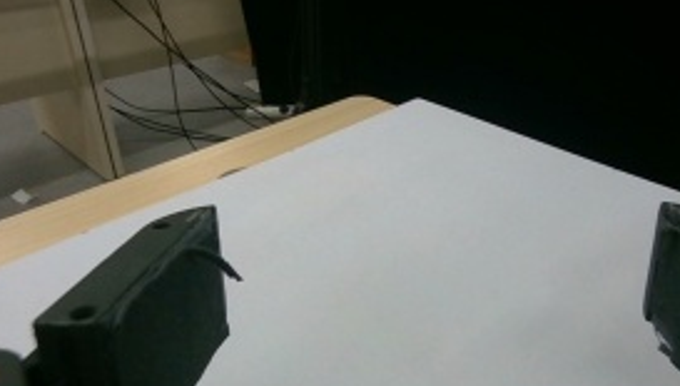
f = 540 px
Give me the depth of pixel column 23, row 38. Round it. Reply in plain English.
About 164 centimeters.
Camera-to-pixel column 618, row 315 range? Round it. Reply in plain English.
Close to 35 centimeters.
Estimate the real-world distance between pixel column 247, row 260 and pixel column 23, row 38. Round it. Reply in plain English.
The distance is about 157 centimeters.
distance camera pixel column 282, row 88
Round it. Reply in plain English.
Maybe 183 centimeters.
